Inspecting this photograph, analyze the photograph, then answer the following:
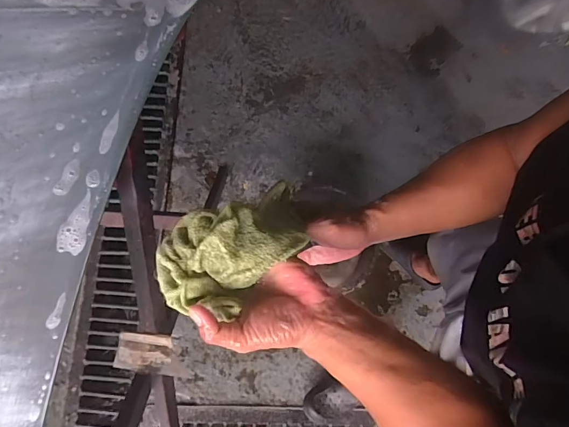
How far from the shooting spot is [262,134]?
1.457m

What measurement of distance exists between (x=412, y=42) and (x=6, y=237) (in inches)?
62.37

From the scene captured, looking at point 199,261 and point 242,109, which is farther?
point 242,109

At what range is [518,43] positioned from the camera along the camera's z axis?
149.1cm

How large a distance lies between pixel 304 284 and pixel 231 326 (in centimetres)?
7.5

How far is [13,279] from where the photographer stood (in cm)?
39.3

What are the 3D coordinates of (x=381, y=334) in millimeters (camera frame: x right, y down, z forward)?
(90, 112, 361)

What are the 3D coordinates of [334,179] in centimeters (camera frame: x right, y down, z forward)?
(18.0, -12.2, 139.2)

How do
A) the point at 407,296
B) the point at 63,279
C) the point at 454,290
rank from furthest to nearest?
1. the point at 407,296
2. the point at 454,290
3. the point at 63,279

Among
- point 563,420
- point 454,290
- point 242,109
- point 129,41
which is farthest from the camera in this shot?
point 242,109

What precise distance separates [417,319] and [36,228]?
3.880 ft

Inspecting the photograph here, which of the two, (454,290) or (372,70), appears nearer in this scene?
(454,290)

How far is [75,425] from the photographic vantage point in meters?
1.218

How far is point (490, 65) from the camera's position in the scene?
152.7 cm

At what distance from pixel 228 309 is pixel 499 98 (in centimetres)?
160.7

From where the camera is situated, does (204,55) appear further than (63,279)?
Yes

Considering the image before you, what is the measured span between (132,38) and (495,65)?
1502 millimetres

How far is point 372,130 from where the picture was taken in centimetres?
146.7

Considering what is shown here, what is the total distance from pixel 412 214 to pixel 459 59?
54.11 inches

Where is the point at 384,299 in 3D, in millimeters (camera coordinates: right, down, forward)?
(336, 291, 1320)

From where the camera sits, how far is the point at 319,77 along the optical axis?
5.000 ft

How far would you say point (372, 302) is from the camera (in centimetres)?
131.4

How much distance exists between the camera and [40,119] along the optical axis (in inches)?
17.19
